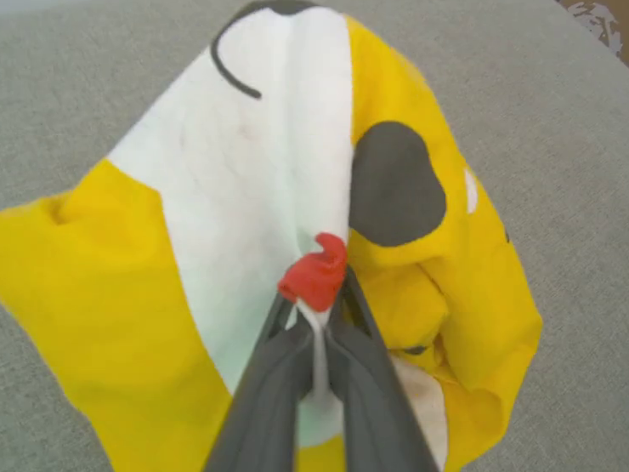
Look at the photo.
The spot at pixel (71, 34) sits 262 millimetres from the camera.
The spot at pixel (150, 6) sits 293 millimetres from the camera.
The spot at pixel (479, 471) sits 192 millimetres from the camera.
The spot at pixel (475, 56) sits 356 millimetres from the camera.
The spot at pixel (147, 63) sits 263 millimetres from the camera.
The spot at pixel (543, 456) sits 205 millimetres from the camera.
